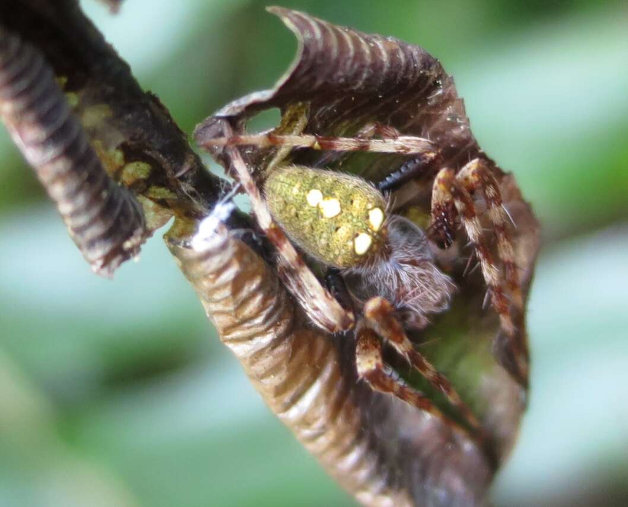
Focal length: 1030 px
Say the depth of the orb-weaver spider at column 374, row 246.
50 mm
